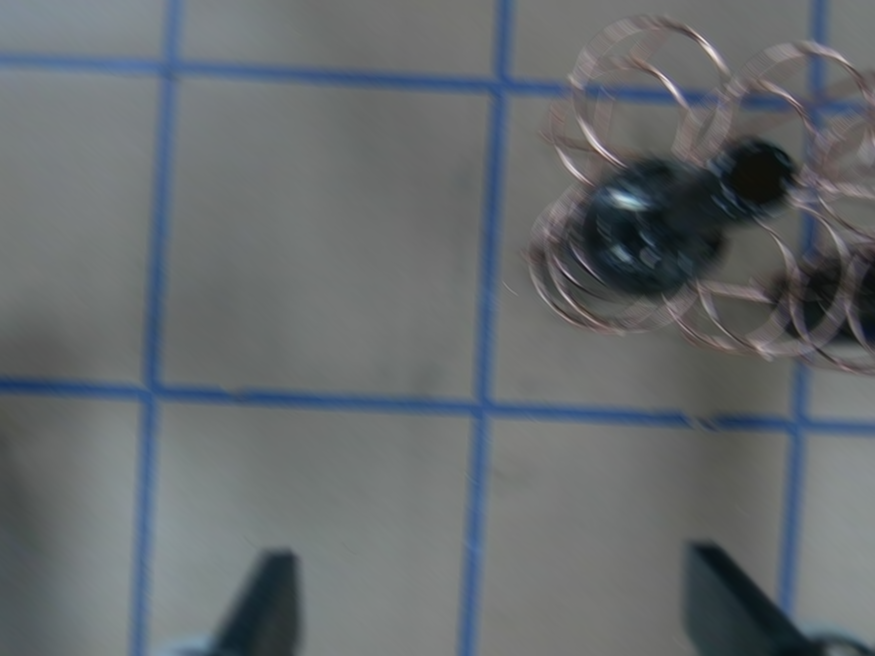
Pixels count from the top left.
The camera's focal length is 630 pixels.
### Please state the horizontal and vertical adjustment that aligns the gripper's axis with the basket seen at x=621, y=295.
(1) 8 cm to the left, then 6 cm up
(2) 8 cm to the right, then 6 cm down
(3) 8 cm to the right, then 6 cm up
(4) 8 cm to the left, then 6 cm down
3

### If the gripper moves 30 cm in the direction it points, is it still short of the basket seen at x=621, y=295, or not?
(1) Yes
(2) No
2

